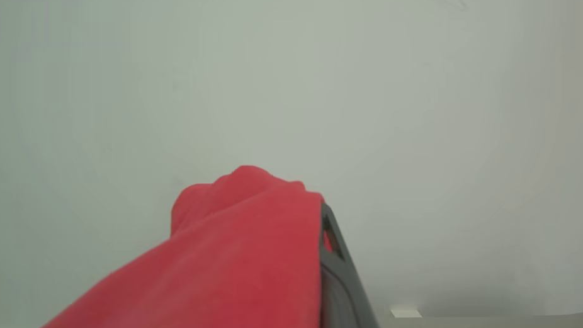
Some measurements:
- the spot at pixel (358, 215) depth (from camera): 0.59 m.
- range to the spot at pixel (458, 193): 0.60 m.
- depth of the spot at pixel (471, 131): 0.56 m.
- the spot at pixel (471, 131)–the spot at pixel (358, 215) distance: 0.27 m.
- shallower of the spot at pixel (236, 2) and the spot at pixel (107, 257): The spot at pixel (236, 2).
